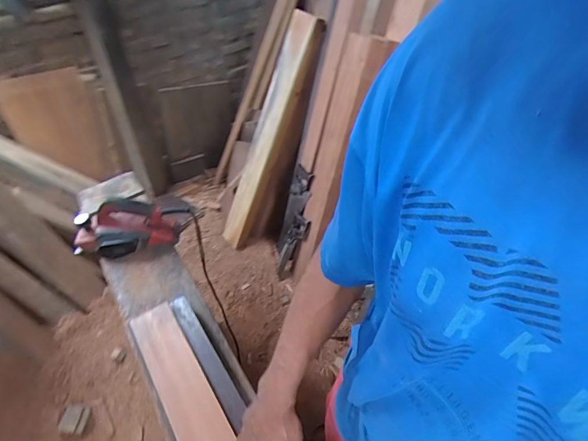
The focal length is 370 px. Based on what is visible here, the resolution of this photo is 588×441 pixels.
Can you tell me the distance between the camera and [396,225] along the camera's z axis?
279mm

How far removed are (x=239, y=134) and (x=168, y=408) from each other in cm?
156.9

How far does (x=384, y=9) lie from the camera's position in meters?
1.122

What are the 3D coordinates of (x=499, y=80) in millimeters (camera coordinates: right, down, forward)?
(106, -72, 193)

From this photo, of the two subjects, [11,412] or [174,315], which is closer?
[174,315]

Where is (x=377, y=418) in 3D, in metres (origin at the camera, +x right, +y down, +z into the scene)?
(0.083, 0.196, 0.370)

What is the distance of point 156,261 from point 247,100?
1272 mm

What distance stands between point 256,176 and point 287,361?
1153mm

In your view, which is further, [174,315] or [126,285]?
[126,285]

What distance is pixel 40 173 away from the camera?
1.411 m

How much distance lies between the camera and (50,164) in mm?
1528

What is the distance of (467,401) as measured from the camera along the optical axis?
278 mm

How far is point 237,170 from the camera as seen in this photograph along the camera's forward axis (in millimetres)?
2122

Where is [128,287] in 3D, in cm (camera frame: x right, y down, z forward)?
(-40.6, 16.4, 91.4)

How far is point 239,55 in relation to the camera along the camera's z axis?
201.8 centimetres

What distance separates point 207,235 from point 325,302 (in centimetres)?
133.4

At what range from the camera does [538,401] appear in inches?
9.01

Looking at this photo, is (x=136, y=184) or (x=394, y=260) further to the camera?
(x=136, y=184)

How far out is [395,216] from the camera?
0.276m

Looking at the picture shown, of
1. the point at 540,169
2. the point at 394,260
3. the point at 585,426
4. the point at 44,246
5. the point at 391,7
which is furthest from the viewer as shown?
the point at 44,246

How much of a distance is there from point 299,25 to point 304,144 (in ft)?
1.311

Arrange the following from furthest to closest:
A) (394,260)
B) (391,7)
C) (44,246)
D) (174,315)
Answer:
(44,246) > (391,7) > (174,315) > (394,260)

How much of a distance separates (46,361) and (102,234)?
393 mm
